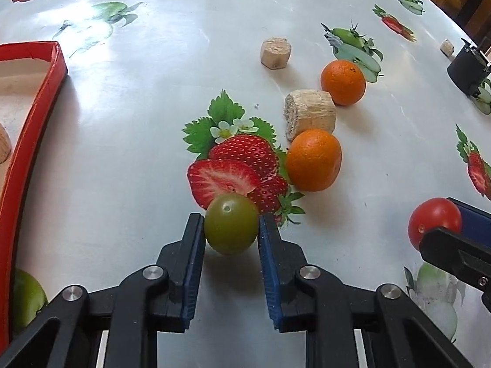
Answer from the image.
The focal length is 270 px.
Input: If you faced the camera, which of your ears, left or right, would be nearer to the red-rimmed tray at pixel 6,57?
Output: right
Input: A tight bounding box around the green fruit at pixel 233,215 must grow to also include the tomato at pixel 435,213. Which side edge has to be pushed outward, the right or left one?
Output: right
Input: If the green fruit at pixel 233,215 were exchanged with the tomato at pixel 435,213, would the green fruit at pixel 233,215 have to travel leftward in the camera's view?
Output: no
